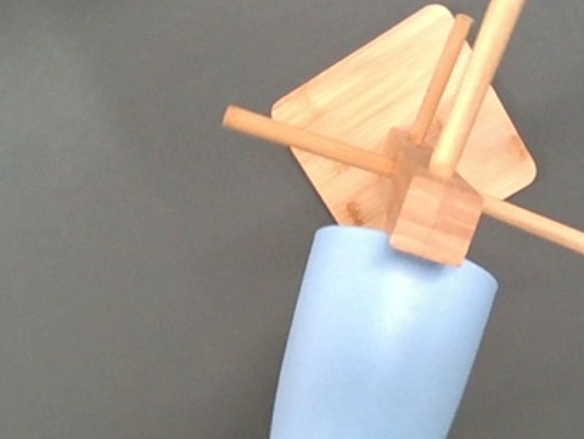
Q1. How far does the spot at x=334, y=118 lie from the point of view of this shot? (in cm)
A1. 54.0 cm

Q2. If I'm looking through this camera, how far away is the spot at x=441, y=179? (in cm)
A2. 22.8 cm

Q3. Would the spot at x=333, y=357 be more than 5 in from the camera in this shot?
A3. yes

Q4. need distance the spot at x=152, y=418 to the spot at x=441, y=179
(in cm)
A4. 46.5 cm

